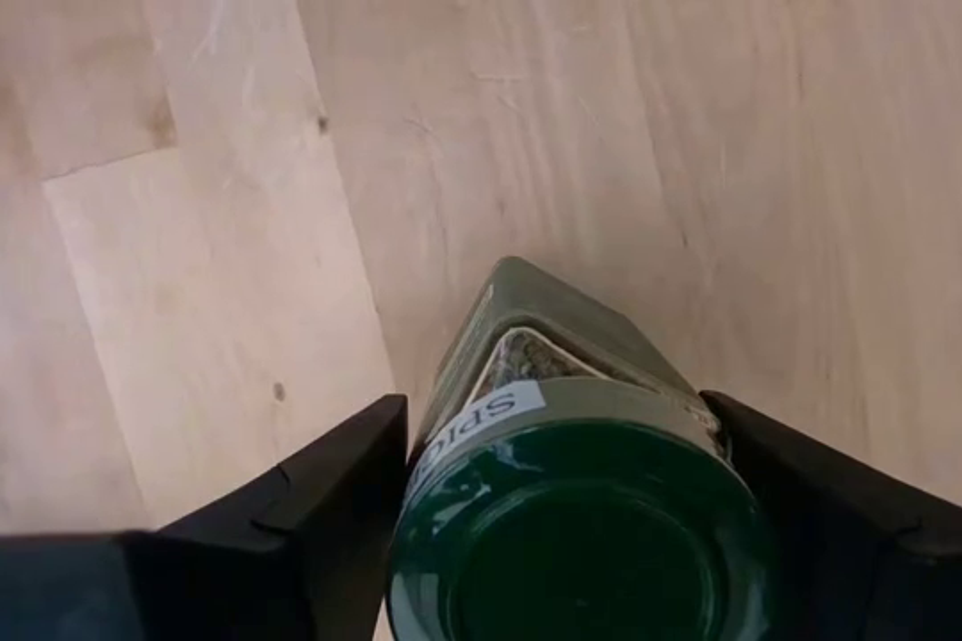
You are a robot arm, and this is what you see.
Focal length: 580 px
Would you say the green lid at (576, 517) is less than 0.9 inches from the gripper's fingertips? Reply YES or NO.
NO.
